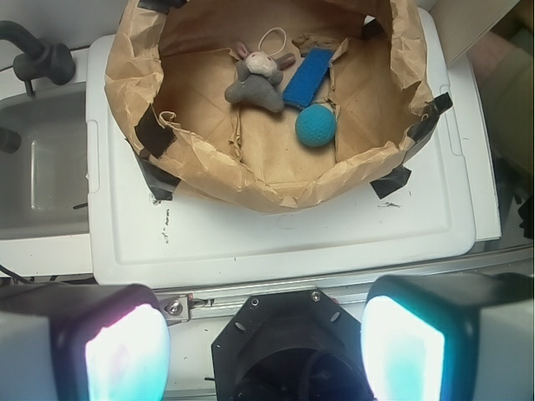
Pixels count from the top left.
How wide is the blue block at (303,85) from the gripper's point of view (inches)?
1.1 in, roughly.
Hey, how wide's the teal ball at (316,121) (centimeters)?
It measures about 3.8 cm.
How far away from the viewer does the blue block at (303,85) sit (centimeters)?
Close to 28.0 cm.
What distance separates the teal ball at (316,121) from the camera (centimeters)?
The depth is 26.6 cm.
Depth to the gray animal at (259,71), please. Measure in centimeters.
The depth is 26.7 cm.
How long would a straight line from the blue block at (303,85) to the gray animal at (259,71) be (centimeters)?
I'd say 4.8 cm.
